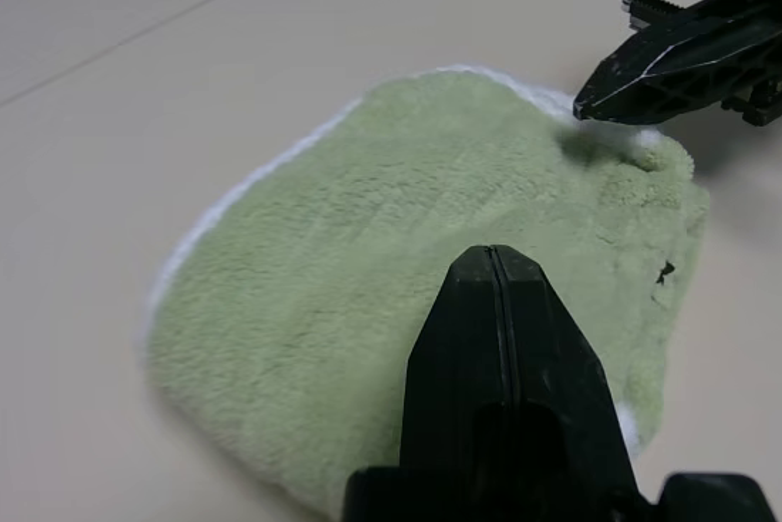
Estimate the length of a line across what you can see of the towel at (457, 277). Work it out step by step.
True span: about 18.6 cm
Edge pixels: (147, 349), (701, 222)
Span in pixels = sqrt((701 - 147)^2 + (349 - 222)^2) = 568 px
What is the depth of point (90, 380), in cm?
19.5
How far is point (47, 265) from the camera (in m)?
0.236
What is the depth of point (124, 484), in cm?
16.7
